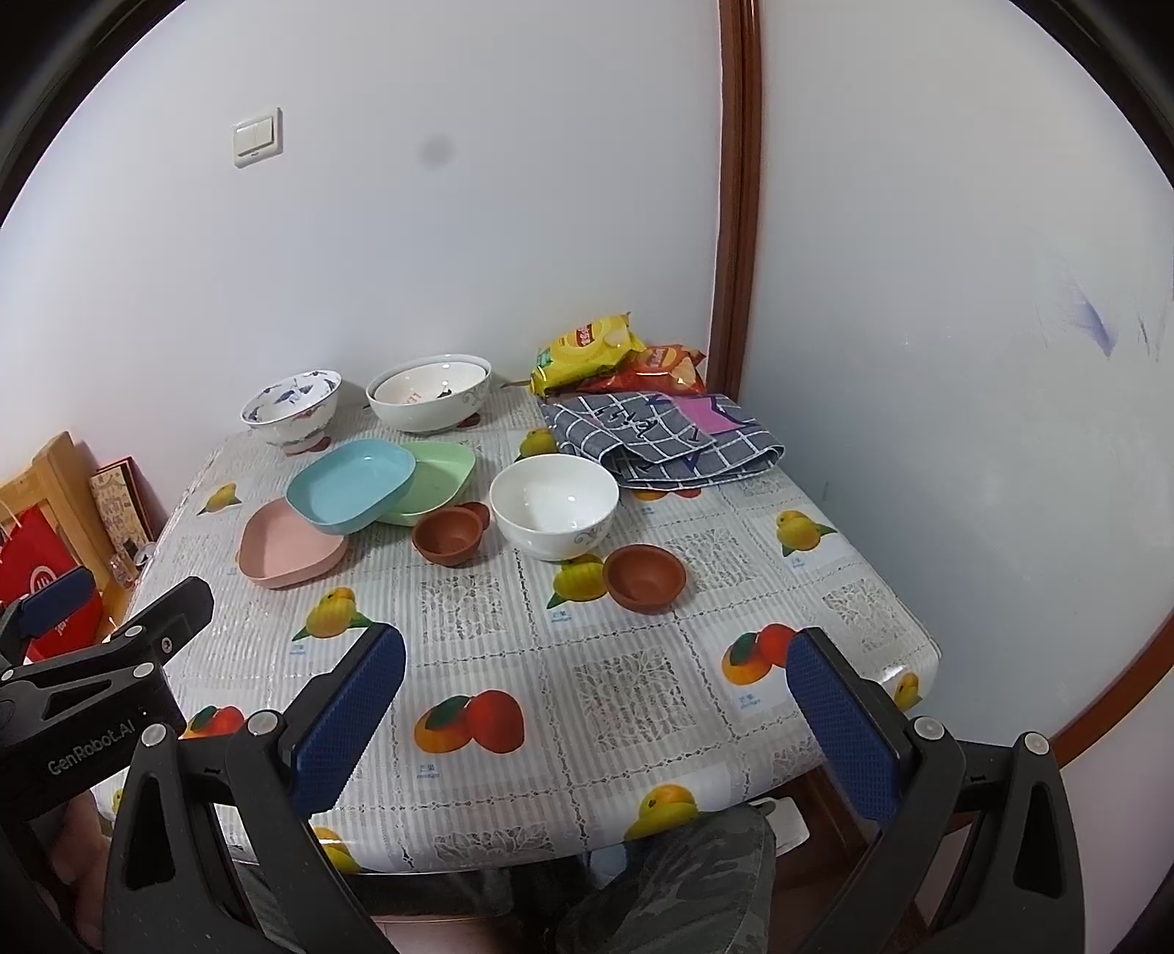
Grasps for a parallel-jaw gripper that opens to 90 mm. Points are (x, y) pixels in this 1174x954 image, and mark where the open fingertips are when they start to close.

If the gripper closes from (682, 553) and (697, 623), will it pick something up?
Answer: No

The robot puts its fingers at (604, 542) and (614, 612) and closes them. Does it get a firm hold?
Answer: No

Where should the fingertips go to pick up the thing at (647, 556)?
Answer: [[597, 602], [690, 587]]

